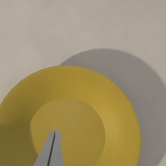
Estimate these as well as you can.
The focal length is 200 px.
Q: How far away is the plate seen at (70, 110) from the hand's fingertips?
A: around 0.096 metres
